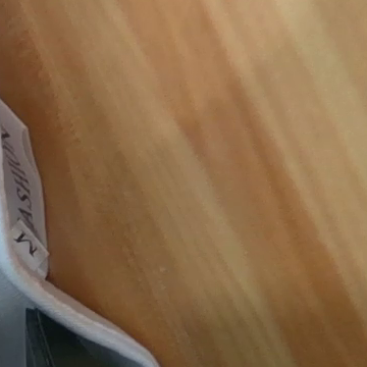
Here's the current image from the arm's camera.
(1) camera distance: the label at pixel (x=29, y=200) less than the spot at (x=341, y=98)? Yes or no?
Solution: no
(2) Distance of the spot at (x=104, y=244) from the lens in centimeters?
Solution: 12
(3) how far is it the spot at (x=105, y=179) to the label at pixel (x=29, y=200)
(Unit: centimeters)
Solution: 2
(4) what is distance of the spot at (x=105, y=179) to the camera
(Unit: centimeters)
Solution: 11
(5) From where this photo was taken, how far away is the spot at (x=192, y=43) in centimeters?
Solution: 8
